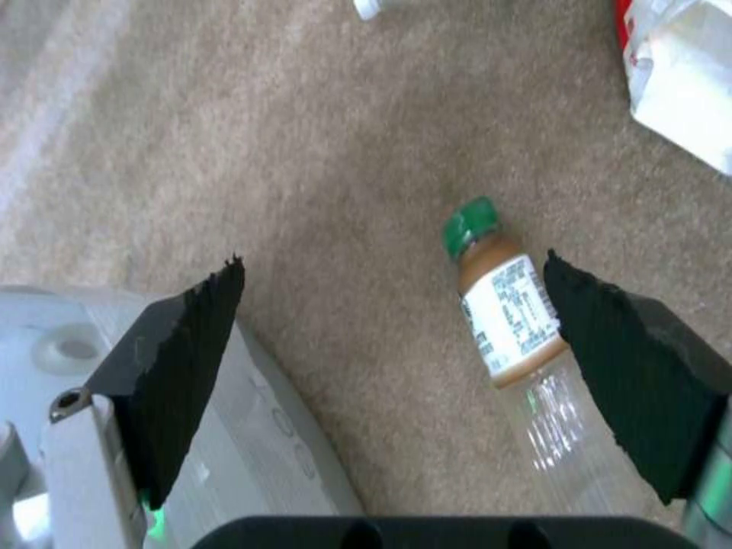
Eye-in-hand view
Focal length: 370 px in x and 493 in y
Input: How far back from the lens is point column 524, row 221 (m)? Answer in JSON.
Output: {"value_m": 0.285}
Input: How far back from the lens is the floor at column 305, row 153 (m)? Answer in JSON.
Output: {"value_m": 0.365}
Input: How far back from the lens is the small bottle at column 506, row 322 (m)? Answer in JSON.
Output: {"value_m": 0.240}
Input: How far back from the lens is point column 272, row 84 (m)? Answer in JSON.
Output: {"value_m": 0.385}
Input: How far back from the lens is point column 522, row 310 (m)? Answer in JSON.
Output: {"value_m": 0.238}
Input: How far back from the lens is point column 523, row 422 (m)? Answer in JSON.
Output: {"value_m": 0.275}
